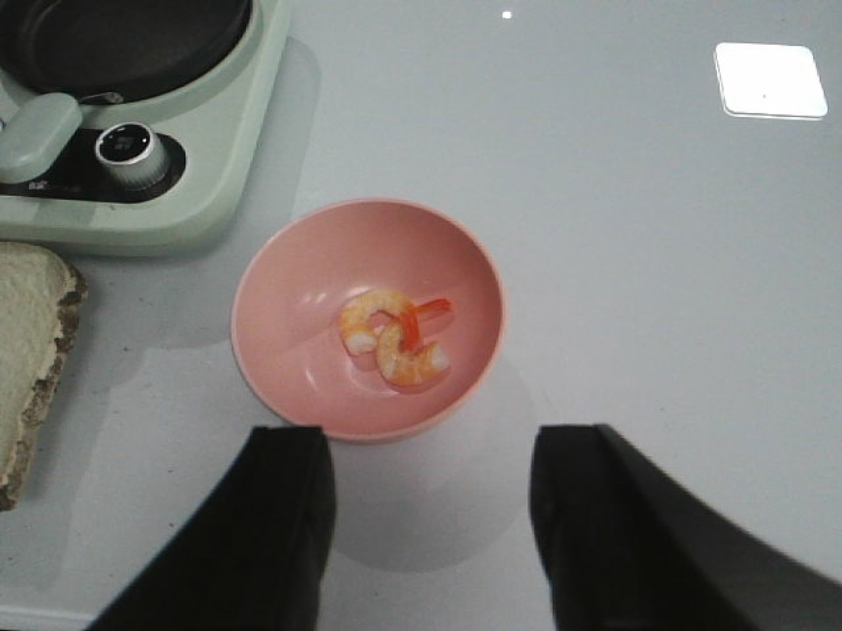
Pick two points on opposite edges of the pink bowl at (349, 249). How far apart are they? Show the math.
Actual size: about 13.4 cm
Edge pixels: (232, 320), (503, 320)
Apparent size = 503 - 232 = 271 px
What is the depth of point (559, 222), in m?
0.413
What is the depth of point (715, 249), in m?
0.401
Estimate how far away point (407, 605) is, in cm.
30.3
